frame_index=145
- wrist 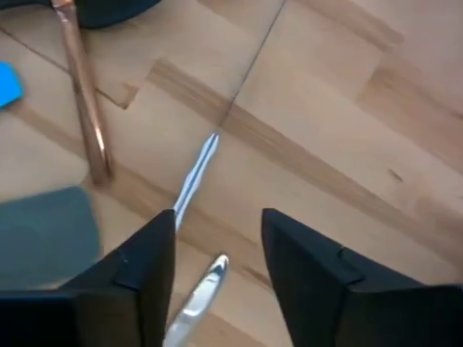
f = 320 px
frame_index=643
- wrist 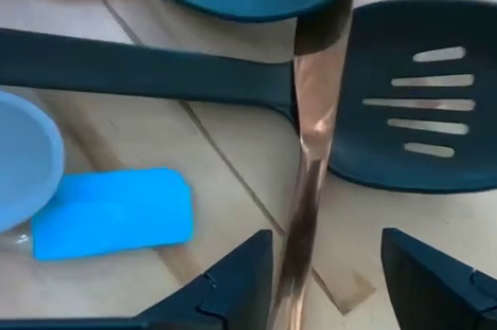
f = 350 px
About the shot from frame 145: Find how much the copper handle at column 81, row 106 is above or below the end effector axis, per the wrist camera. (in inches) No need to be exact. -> I'd say 1in up.
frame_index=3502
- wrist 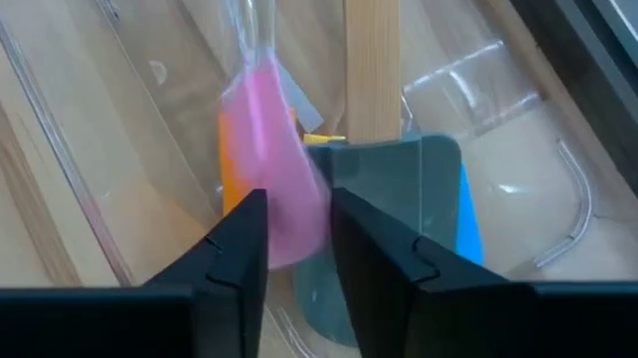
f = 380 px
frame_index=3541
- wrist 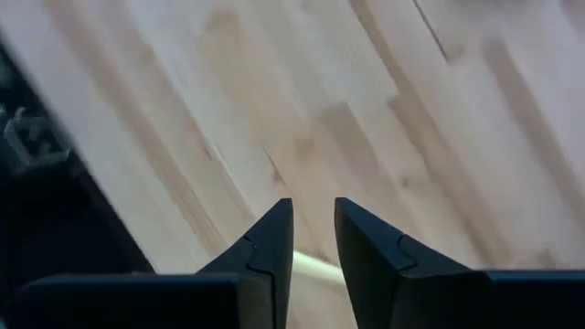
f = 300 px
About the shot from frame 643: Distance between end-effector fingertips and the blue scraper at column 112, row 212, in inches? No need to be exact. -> Roughly 3in.
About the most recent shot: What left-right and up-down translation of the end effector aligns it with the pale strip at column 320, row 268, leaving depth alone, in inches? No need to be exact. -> Jog 1in right and 6in down.
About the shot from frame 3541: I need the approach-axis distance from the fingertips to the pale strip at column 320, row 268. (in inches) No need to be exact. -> The pale strip at column 320, row 268: 6in.
